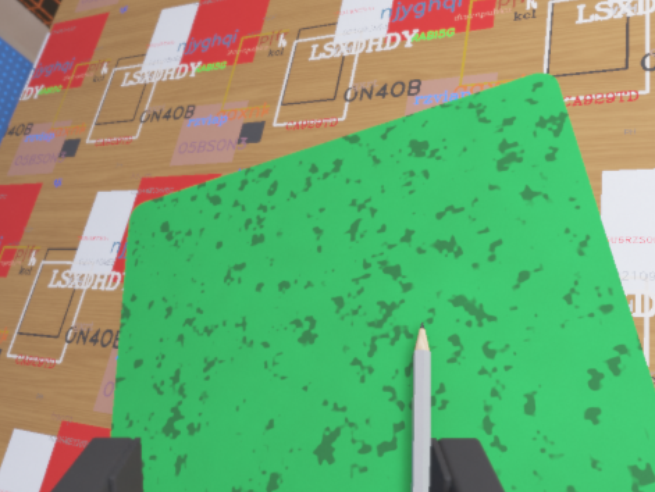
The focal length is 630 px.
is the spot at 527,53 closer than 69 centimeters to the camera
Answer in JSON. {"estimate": true}
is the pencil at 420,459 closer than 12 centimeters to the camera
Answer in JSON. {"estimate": false}
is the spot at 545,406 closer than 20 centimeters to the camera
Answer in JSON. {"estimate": false}
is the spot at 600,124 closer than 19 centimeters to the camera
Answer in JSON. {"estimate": false}
